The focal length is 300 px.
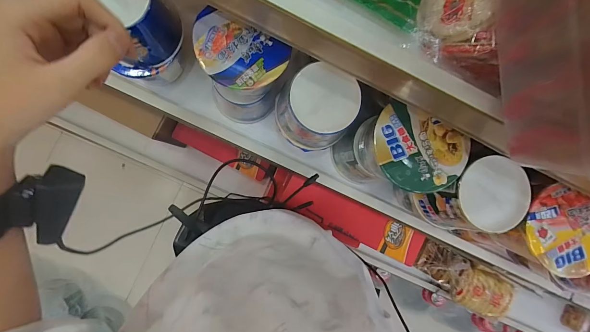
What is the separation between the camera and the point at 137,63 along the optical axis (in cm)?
47.5

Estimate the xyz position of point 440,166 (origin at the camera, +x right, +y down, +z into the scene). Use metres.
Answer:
(0.213, 0.000, 0.432)

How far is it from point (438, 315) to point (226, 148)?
111.8cm

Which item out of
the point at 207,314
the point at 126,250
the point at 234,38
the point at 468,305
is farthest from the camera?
the point at 126,250

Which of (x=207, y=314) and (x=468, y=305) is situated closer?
(x=207, y=314)

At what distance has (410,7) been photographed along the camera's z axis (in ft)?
1.04

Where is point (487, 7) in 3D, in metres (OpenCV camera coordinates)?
(0.194, -0.159, 0.298)

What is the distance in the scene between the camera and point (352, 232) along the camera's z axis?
67.3cm

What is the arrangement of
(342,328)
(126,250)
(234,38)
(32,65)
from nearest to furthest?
1. (32,65)
2. (342,328)
3. (234,38)
4. (126,250)

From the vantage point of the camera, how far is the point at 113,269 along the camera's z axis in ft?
4.53

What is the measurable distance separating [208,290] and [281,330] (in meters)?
0.09

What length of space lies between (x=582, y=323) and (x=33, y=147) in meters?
2.26

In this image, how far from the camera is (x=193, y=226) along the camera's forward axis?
496 millimetres

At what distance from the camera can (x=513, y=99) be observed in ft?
0.91

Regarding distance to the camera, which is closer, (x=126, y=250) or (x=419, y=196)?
(x=419, y=196)

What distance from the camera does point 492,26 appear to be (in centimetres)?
29.5

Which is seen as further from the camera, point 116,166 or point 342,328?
point 116,166

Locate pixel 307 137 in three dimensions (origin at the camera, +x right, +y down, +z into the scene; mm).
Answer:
(22, -49, 520)

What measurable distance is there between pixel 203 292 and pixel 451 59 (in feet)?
1.19

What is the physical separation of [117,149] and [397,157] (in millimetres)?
904

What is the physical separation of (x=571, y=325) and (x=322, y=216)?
1.14 metres

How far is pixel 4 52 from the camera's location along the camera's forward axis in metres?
0.18

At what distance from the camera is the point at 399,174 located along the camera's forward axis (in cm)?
42.8
